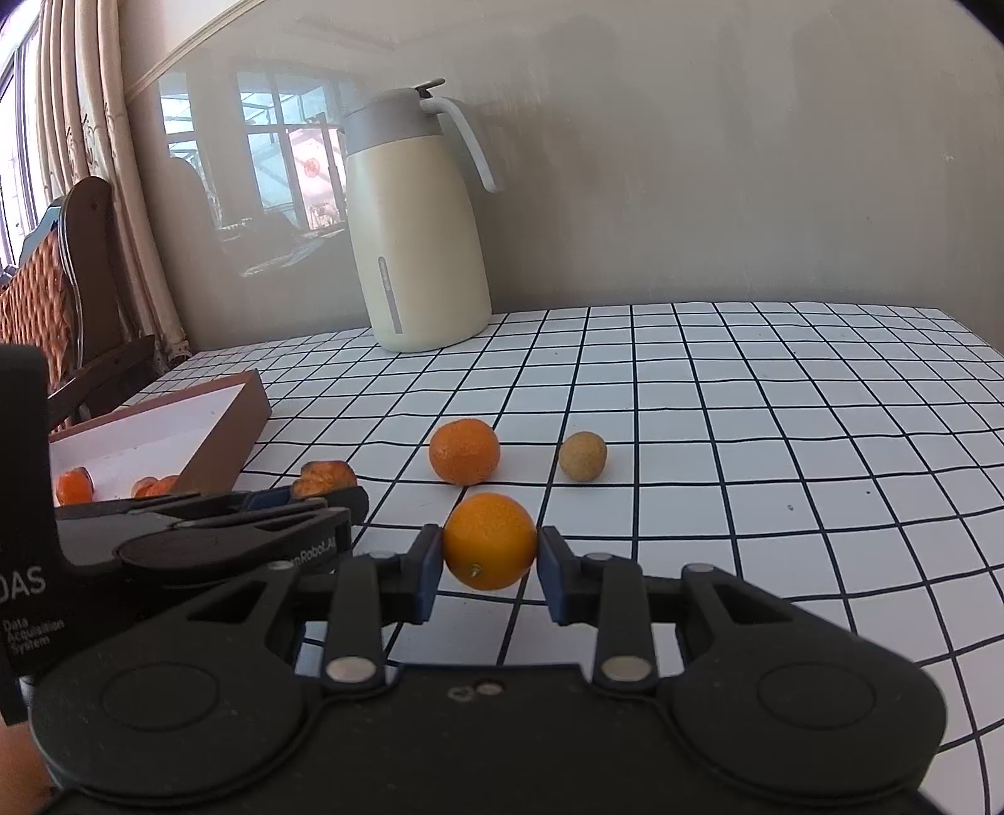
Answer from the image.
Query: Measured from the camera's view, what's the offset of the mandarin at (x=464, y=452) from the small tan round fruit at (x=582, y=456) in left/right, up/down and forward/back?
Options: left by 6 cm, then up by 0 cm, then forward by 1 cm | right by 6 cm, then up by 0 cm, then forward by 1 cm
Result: left by 6 cm, then up by 0 cm, then forward by 1 cm
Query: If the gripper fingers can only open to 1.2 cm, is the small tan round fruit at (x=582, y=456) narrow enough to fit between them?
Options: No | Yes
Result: No
